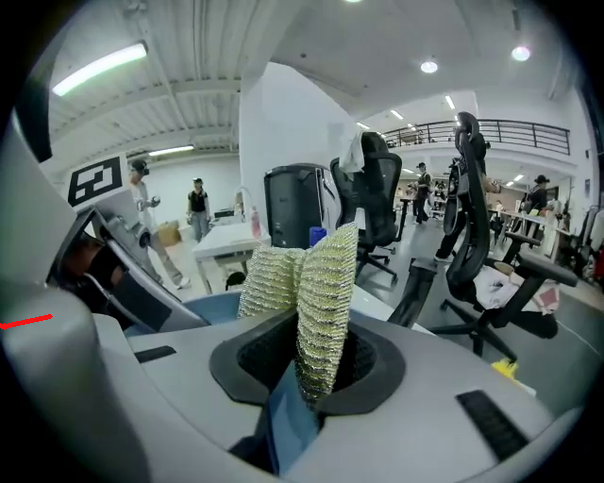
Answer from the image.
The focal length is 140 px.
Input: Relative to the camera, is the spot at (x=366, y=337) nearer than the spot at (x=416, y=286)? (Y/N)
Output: Y
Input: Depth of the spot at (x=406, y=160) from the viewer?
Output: about 434.0 cm
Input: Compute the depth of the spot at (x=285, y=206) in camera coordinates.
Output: about 139.2 cm
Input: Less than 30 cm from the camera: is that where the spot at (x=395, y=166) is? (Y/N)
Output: N
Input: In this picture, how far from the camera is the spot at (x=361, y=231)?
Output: about 103.5 cm
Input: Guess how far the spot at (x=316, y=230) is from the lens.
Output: about 37.4 cm
